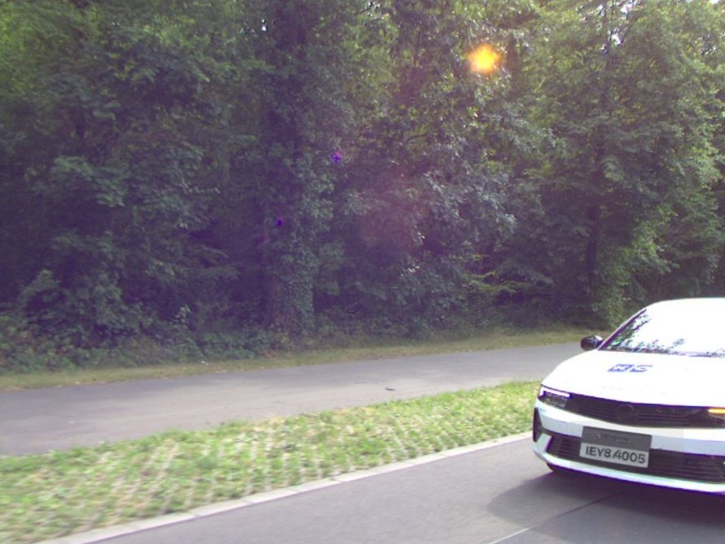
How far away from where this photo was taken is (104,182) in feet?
40.2

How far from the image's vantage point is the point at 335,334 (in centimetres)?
1744

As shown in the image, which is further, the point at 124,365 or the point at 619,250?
the point at 619,250

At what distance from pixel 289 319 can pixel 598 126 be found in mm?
10993

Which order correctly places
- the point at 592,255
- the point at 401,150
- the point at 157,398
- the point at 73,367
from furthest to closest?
1. the point at 592,255
2. the point at 401,150
3. the point at 73,367
4. the point at 157,398

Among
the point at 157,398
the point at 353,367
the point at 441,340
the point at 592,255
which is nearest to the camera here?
the point at 157,398

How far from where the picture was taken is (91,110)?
41.8ft

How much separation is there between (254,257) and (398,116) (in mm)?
5888

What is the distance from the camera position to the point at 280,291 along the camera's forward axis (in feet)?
56.0

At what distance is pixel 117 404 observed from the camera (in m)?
8.65

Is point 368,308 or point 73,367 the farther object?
point 368,308

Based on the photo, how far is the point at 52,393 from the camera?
357 inches

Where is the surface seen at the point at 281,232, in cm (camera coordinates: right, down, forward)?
(-171, -80, 1685)

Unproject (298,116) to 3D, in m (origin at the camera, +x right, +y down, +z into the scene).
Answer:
(-1.32, -3.02, 16.36)

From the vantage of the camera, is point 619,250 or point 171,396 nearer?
point 171,396

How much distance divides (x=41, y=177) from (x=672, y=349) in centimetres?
1173

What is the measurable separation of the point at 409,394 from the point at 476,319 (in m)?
13.6

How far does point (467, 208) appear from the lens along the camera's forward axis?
19.4m

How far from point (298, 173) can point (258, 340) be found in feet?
10.9

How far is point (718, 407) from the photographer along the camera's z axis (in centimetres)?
584

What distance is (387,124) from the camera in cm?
1976

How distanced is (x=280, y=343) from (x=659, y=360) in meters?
10.7

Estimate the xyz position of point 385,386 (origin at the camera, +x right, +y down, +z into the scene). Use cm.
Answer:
(29, 153, 1137)
